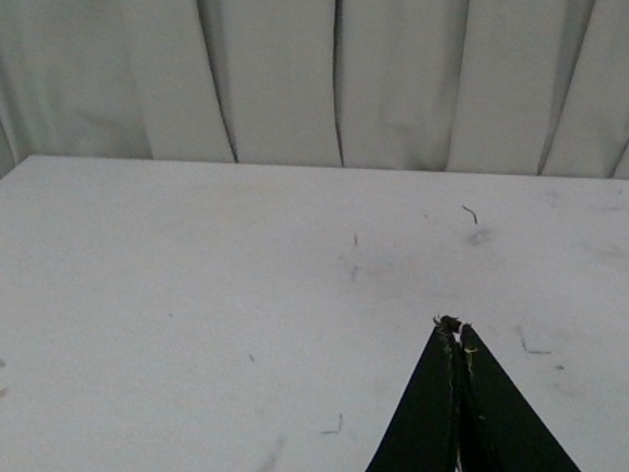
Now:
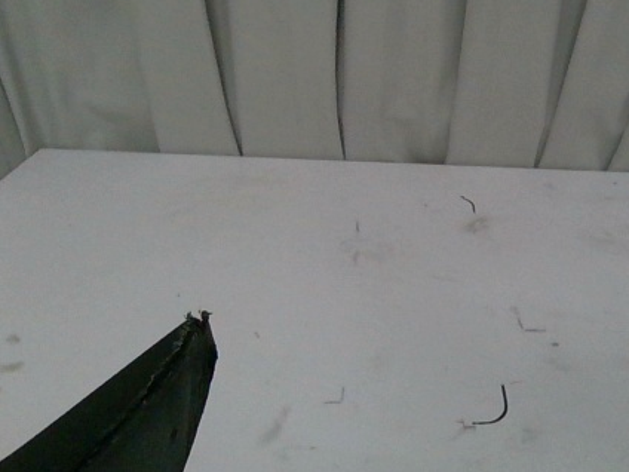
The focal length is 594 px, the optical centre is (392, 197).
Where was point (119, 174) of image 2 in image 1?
[110, 182]
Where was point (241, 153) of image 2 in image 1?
[236, 160]
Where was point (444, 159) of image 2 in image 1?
[445, 167]
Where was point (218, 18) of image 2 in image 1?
[212, 23]
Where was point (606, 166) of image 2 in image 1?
[611, 174]
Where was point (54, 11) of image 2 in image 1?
[41, 15]
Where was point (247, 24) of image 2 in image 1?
[241, 29]
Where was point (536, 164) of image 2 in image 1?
[539, 171]
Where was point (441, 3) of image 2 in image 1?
[442, 8]
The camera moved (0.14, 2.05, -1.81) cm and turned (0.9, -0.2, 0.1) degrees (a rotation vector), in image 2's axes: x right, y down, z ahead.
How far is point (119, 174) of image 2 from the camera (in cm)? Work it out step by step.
In image 1: (110, 182)
Lens distortion: small
With the camera's turn undone = (110, 182) rotated by (-0.9, 0.2, -0.1) degrees = (113, 192)
Disparity in y = 192 − 174 = 18 px
Pixels from centre = 192 − 197 = -5 px
Depth = (focal length × move down − pixels from centre × move ahead) ÷ disparity = (594 × 2.05 − (-5) × (-1.81)) ÷ 18 = (1217.7 − 9.05) ÷ 18 = 1208.65 ÷ 18 = 67.1 cm
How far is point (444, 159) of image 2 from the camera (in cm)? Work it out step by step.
In image 1: (445, 167)
Lens distortion: small
With the camera's turn undone = (445, 167) rotated by (-0.9, 0.2, -0.1) degrees = (447, 176)
Disparity in y = 176 − 159 = 17 px
Pixels from centre = 176 − 197 = -21 px
Depth = (focal length × move down − pixels from centre × move ahead) ÷ disparity = (594 × 2.05 − (-21) × (-1.81)) ÷ 17 = (1217.7 − 38.01) ÷ 17 = 1179.69 ÷ 17 = 69.4 cm
